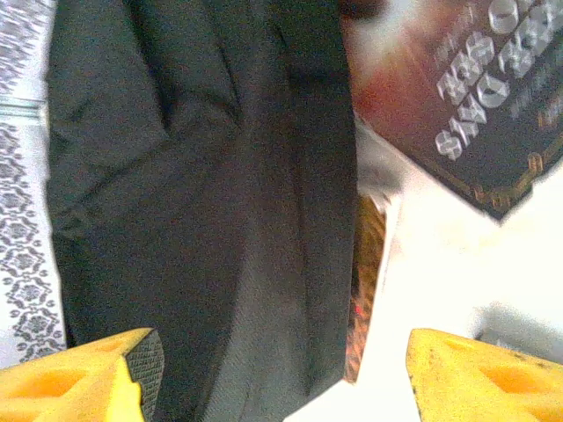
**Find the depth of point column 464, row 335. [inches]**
8.8 in or so.

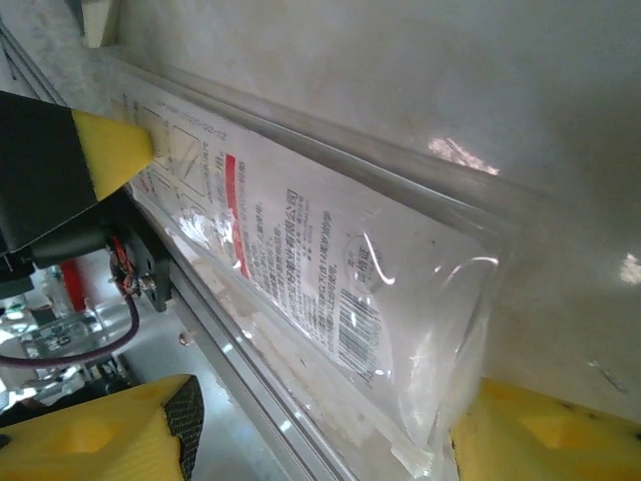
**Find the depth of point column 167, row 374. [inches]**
16.0 in or so.

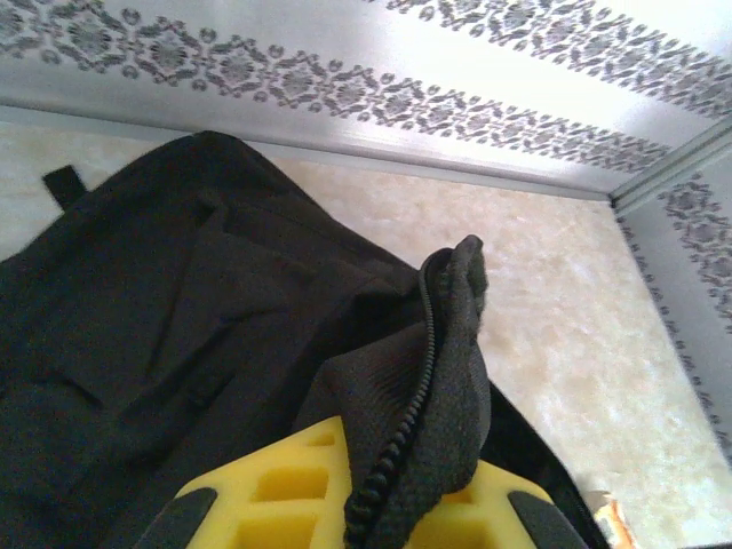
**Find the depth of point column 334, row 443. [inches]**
3.2 in or so.

